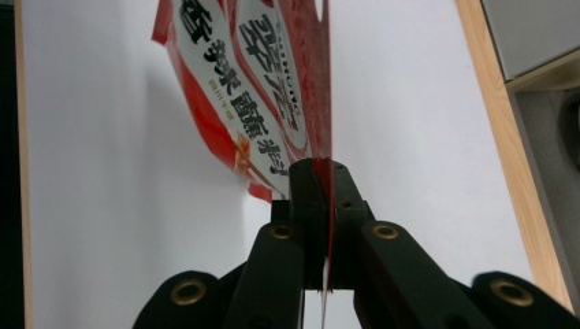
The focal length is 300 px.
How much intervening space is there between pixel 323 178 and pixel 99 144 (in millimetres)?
219

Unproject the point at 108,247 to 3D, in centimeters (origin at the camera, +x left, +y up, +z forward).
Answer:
(13.6, -6.2, 22.2)

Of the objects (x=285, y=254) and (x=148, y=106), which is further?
(x=148, y=106)

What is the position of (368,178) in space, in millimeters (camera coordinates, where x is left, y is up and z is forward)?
(-83, -15, 312)

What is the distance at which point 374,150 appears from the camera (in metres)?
0.322

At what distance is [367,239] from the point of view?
6.5cm

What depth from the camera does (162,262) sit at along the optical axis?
23.1cm

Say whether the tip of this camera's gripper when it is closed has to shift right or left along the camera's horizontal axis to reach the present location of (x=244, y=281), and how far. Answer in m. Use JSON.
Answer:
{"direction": "left", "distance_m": 0.017}

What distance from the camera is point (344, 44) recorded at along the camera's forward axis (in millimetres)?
339

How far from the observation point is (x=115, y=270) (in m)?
0.220

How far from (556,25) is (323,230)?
1534 mm

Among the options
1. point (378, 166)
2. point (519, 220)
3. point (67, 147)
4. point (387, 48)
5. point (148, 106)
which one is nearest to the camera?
point (67, 147)

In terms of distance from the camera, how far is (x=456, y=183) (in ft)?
1.155

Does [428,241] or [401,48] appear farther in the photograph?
[401,48]

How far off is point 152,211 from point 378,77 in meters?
0.277

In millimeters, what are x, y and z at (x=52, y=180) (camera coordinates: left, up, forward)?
(176, -12, 219)

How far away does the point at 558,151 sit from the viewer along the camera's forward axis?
4.651ft

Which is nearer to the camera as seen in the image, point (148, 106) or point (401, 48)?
point (148, 106)

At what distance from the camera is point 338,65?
33.1 centimetres

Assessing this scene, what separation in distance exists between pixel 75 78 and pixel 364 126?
270 mm

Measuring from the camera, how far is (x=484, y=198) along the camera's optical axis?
0.363 meters

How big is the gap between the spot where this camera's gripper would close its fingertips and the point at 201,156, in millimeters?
170

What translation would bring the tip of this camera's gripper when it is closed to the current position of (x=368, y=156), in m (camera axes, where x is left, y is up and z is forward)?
(-0.076, 0.014, 0.205)

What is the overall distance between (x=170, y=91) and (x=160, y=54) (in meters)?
0.036

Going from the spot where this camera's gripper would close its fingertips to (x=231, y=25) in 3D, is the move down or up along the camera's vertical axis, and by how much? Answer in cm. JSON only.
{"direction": "up", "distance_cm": 5.9}

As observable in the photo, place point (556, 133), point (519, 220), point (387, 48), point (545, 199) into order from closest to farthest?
point (387, 48), point (519, 220), point (545, 199), point (556, 133)

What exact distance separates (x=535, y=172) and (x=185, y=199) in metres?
1.624
